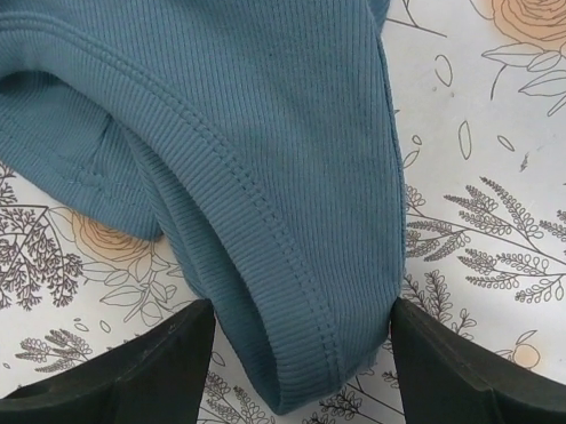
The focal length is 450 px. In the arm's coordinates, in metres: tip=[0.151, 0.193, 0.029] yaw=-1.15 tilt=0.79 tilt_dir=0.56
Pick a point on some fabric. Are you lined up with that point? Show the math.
Fabric: at (209, 111)
Going straight down, the gripper lands at: (301, 310)
Offset right in the picture ≈ -0.022 m
Offset up in the picture ≈ 0.060 m
Picture right, in the arm's axes = (cos(yaw), sin(yaw)) = (cos(-1.15), sin(-1.15)) = (0.408, -0.913)
Picture up, in the arm's axes = (-sin(yaw), cos(yaw)) = (0.913, 0.408)
Move = offset right × picture right + offset up × picture up = -0.022 × (0.408, -0.913) + 0.060 × (0.913, 0.408) = (0.046, 0.045) m
Target = tip + move = (0.151, 0.193) + (0.046, 0.045) = (0.197, 0.238) m
Distance to move = √(0.046² + 0.045²) = 0.064 m
Lined up (within 0.02 m)? 0.064 ≥ 0.02, so no
